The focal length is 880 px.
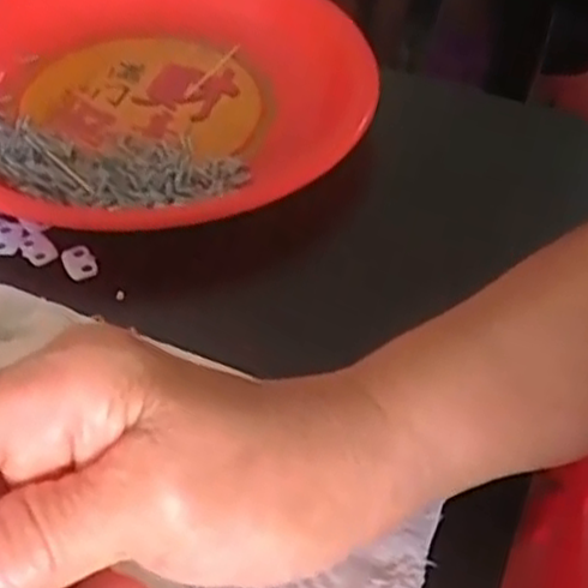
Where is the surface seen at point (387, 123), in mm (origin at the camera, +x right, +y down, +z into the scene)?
(55, -101, 518)

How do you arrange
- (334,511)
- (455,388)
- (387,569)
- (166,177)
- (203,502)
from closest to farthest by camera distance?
(203,502) → (334,511) → (455,388) → (387,569) → (166,177)

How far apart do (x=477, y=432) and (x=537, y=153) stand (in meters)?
0.302

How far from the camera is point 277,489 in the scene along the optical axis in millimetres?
203

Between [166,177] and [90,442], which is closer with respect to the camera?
[90,442]

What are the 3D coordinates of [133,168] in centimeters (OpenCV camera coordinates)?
(-7.6, -5.9, 40.8)

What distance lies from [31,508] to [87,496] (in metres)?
0.014

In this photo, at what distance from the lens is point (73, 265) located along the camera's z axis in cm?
37.3

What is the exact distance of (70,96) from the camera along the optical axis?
44.7 centimetres

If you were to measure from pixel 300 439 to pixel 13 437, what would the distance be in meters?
0.067

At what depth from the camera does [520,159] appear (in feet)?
1.695

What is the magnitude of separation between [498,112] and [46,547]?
0.371m

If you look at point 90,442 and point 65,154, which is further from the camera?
point 65,154

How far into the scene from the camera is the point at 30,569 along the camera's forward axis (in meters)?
0.192

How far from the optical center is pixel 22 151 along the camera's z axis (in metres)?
0.410

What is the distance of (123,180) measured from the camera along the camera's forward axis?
39.8 cm

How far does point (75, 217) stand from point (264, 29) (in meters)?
0.191

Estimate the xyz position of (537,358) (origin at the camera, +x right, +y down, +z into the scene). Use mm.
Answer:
(72, 19, 263)

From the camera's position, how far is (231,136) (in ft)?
1.413

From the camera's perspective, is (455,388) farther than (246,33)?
No

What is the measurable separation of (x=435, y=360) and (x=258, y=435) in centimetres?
6.9

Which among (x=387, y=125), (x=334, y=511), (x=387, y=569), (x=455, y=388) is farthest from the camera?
(x=387, y=125)

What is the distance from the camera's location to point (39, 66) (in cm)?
46.4
